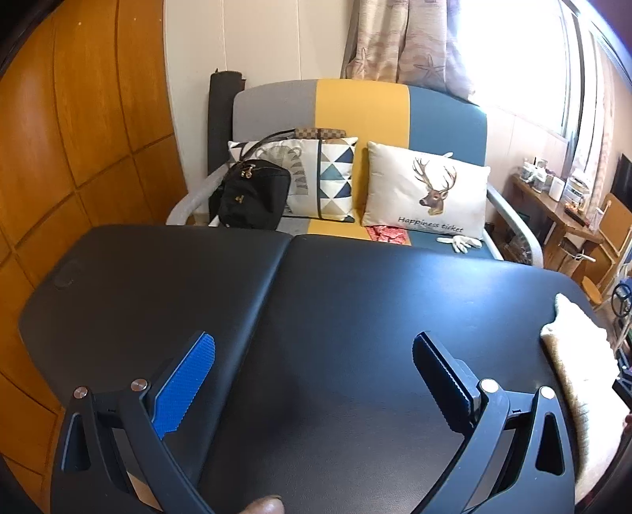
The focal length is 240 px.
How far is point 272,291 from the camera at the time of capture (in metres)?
0.415

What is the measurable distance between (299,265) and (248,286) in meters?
0.106

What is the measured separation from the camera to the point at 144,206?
3.292 feet

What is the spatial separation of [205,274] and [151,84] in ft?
3.863

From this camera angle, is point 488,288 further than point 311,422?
Yes

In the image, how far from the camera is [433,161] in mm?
762

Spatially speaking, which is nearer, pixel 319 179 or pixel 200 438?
pixel 200 438

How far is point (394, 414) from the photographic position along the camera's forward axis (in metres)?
0.250

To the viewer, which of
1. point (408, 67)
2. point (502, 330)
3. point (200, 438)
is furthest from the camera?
point (408, 67)

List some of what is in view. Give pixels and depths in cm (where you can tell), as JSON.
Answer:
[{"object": "sweater", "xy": [573, 356]}, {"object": "sofa", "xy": [363, 103], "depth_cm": 77.7}, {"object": "deer cushion", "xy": [427, 190], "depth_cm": 77.3}, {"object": "black bag", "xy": [253, 194], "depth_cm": 79.9}]

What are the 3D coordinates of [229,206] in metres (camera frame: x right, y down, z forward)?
(-0.302, -0.203, 0.836)

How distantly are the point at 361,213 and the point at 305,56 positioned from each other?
804 mm

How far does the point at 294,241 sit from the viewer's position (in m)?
0.525

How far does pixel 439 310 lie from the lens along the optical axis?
36.8cm

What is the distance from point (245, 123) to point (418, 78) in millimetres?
760

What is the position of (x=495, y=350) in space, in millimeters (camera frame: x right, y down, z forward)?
(302, 146, 294)

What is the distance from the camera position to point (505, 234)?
113.4 cm

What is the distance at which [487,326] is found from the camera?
13.05 inches
